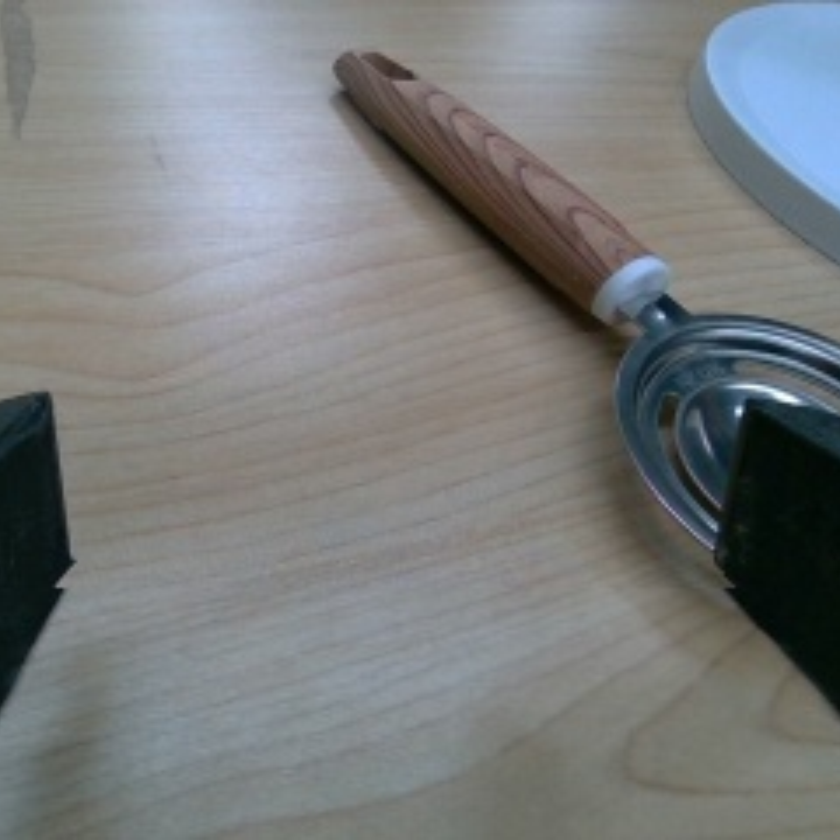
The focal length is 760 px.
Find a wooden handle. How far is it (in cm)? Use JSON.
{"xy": [565, 236], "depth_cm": 17.0}
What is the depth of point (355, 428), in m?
0.149
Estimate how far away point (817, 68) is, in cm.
26.8
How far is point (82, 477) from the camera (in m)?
0.134
